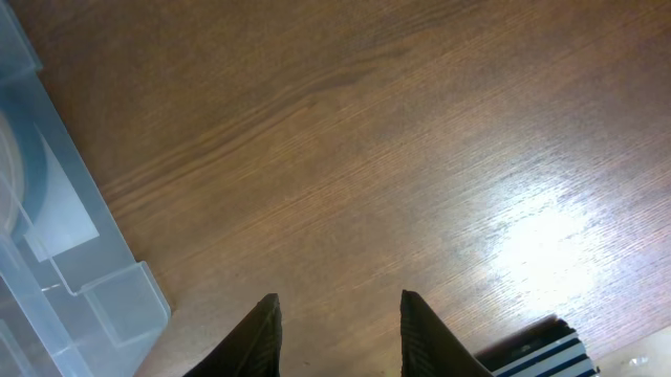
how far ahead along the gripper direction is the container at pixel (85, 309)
193 millimetres
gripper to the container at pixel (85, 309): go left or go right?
Left
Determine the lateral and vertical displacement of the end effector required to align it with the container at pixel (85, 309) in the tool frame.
Left by 259 millimetres, down by 191 millimetres
